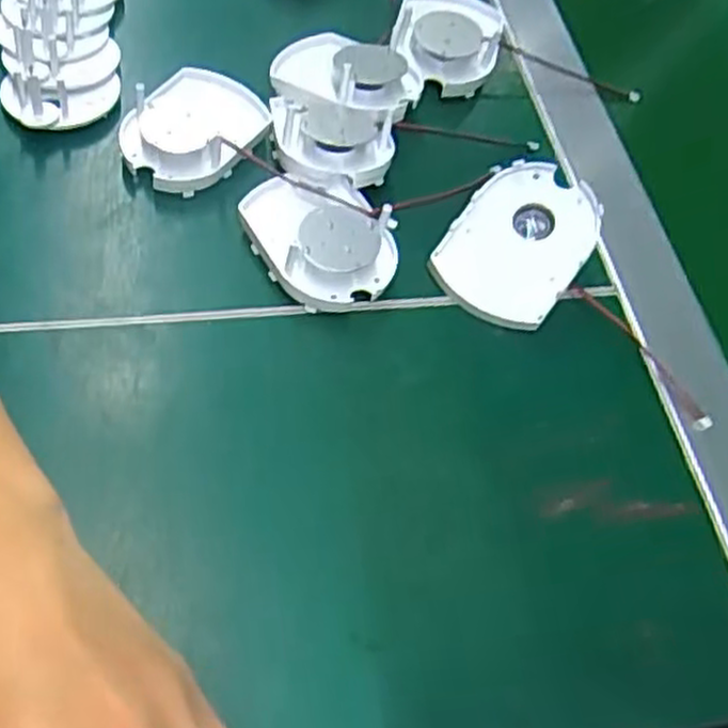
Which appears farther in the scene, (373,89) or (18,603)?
(373,89)

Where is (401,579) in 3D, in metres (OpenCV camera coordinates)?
(0.014, 0.089, 0.331)

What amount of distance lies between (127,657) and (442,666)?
5.40 inches

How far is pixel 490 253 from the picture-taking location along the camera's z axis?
1.309 feet

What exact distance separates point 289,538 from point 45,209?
21.2 cm

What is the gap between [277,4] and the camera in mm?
489

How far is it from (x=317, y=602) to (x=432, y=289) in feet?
0.539

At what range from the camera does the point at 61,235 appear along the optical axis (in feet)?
1.237

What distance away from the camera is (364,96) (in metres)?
0.435

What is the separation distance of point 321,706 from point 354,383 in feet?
0.456

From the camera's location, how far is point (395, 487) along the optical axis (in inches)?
13.68

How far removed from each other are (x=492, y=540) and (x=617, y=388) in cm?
9.6

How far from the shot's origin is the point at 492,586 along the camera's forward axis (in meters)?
0.340

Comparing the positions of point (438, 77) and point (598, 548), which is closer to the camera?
point (598, 548)

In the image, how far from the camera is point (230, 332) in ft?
1.202

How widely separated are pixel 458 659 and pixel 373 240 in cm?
18.7

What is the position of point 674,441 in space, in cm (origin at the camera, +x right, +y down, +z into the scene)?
(13.2, 3.5, 38.1)

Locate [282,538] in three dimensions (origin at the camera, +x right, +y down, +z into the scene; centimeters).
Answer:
(-3.5, 7.2, 32.4)

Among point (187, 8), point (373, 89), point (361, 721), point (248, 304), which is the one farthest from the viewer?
point (187, 8)

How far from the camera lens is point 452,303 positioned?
398 mm

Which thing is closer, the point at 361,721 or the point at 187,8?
the point at 361,721

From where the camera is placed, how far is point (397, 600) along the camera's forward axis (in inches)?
12.81

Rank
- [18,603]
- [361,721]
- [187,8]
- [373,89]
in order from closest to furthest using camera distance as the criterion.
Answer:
[18,603]
[361,721]
[373,89]
[187,8]
